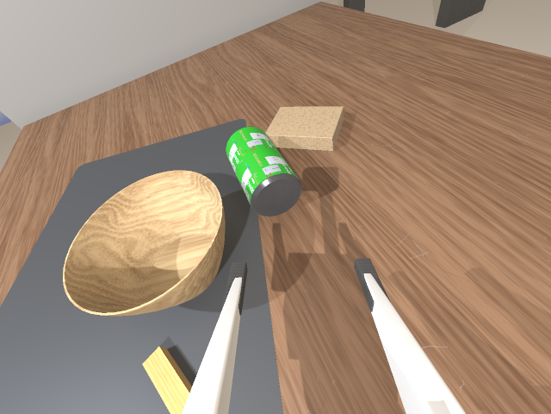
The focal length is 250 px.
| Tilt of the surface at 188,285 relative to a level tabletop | 73 degrees |
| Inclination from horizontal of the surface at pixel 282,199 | 90 degrees |
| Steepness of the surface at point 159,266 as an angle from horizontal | 0 degrees |
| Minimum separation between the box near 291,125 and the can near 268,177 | 2.0 cm |
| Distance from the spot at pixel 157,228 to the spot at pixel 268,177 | 16.0 cm |
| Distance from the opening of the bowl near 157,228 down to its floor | 8.1 cm |
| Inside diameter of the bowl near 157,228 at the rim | 15.6 cm |
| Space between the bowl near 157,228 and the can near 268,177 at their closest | 3.6 cm |
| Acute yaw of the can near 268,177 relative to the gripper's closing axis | 68 degrees |
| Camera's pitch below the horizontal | 50 degrees |
